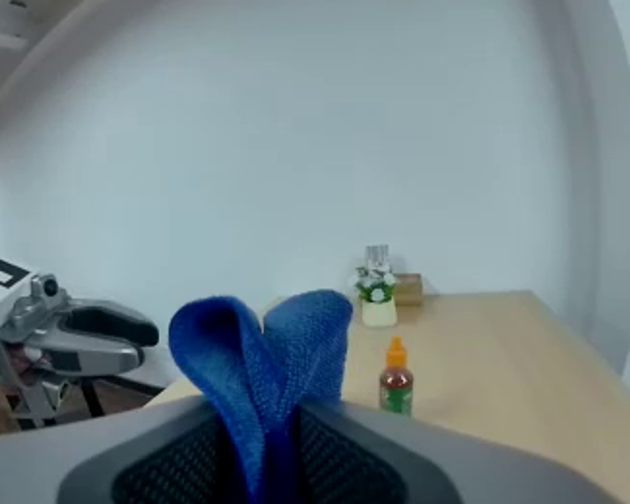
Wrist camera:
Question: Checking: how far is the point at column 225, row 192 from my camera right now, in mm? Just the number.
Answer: 1220

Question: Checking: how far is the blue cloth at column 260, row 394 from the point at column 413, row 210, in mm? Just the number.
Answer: 1067

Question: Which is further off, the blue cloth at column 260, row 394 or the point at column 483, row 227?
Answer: point at column 483, row 227

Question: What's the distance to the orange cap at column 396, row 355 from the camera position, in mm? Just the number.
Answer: 484

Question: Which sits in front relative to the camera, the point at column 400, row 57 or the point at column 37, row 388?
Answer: point at column 37, row 388

